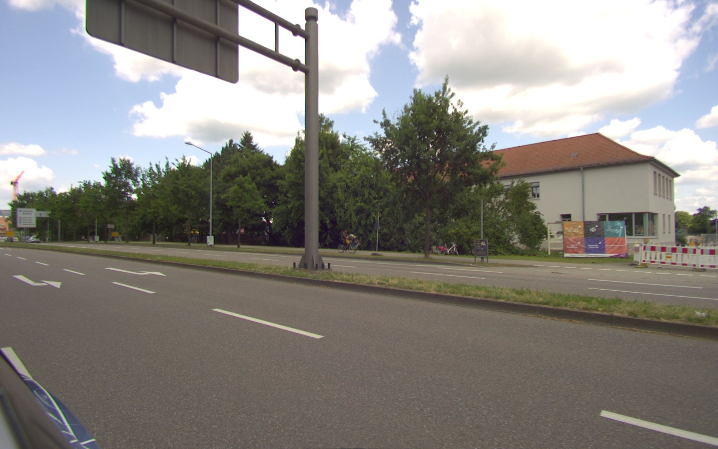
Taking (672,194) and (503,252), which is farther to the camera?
(672,194)

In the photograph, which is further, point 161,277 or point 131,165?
point 131,165

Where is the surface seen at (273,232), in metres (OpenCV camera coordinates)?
(-9.68, 1.05, 45.27)

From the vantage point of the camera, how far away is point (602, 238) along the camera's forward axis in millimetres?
26204

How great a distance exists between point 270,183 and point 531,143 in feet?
107

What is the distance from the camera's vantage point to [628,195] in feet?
110

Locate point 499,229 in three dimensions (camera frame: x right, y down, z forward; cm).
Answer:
(1115, 45, 2855)

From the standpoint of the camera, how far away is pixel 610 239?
85.8ft

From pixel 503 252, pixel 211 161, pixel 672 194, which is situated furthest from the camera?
pixel 211 161

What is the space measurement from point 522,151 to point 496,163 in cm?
2994

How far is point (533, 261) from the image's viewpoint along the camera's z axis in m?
21.0

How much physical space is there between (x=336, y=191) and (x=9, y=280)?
59.4 ft

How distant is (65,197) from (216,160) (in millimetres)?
36243

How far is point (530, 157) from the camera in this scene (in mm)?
43546

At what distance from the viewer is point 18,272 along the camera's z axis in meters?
14.3

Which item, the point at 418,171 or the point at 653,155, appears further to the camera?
the point at 653,155

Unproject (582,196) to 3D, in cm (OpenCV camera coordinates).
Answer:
(2234, -255, 3648)

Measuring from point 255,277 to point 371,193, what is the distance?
25.0 metres

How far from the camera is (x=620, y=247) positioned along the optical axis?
25983 mm

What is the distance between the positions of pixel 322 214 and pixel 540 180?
23174 mm

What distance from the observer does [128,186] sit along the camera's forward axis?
175 ft

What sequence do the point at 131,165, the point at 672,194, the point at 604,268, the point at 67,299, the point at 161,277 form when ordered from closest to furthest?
the point at 67,299, the point at 161,277, the point at 604,268, the point at 672,194, the point at 131,165

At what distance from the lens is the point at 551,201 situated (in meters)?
38.5
